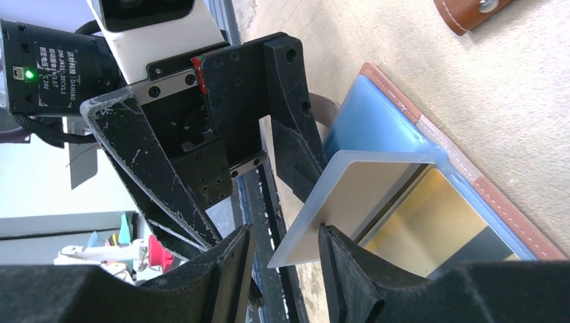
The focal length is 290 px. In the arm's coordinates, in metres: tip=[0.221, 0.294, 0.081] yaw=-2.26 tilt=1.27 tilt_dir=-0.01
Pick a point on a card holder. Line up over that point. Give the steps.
Card holder: at (402, 192)
Spot straight below the gripper: (298, 235)
Offset right in the picture ≈ 0.019 m
Offset up in the picture ≈ 0.022 m
Picture right, in the arm's axes = (cos(yaw), sin(yaw)) = (cos(-2.26), sin(-2.26)) = (-0.636, -0.772)
Picture up, in the arm's axes = (-sin(yaw), cos(yaw)) = (0.772, -0.636)
Move = offset right × picture right + offset up × picture up = 0.019 × (-0.636, -0.772) + 0.022 × (0.772, -0.636) = (0.005, -0.029) m
Goal = tip + move = (0.221, 0.294) + (0.005, -0.029) = (0.226, 0.265) m
Length of the move = √(0.005² + (-0.029)²) = 0.029 m
Lined up to begin with (within 0.02 m)? 0.029 ≥ 0.02, so no
